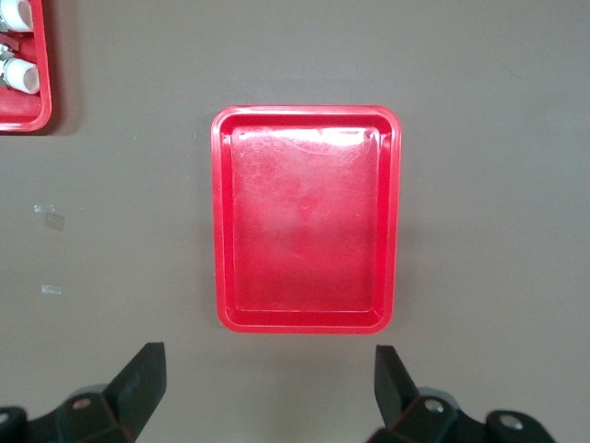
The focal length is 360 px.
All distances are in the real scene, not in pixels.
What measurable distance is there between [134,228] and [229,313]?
7.77 inches

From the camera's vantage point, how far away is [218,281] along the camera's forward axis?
20.84 inches

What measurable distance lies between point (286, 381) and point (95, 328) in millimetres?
324

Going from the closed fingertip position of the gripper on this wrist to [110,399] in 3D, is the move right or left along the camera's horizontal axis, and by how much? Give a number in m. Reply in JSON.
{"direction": "left", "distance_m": 0.049}

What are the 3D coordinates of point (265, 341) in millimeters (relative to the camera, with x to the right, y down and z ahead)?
(-51, 191, 575)

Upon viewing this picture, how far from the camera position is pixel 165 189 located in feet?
1.772

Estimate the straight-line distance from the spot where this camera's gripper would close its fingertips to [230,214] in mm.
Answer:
388

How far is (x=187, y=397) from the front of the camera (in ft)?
1.951

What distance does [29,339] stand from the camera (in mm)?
584

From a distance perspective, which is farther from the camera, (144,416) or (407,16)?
(407,16)

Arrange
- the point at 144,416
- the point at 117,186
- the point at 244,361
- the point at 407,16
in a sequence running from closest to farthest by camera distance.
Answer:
1. the point at 144,416
2. the point at 407,16
3. the point at 117,186
4. the point at 244,361

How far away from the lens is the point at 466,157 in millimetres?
522

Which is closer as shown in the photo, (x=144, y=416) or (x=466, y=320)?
(x=144, y=416)

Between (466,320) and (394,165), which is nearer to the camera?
(394,165)

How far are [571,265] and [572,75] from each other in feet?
0.917

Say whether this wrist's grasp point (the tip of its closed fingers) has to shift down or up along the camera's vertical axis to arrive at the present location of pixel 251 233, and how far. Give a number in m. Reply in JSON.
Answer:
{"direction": "up", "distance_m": 0.044}

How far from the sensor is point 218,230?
1.696ft

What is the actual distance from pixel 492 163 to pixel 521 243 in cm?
13.1

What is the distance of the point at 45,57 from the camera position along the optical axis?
487 millimetres

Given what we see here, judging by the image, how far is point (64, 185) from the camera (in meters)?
0.543

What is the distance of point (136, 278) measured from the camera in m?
0.563

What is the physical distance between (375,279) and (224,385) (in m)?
0.306

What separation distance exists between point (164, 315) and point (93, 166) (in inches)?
10.03

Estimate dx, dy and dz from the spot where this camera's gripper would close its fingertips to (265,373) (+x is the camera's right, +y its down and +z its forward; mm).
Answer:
(-41, 187, 421)

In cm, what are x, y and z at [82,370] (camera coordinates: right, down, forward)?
(-35.9, 24.7, 59.1)

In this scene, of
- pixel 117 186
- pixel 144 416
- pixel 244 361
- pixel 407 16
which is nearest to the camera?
pixel 144 416

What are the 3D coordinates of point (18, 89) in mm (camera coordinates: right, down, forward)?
(-385, -184, 489)
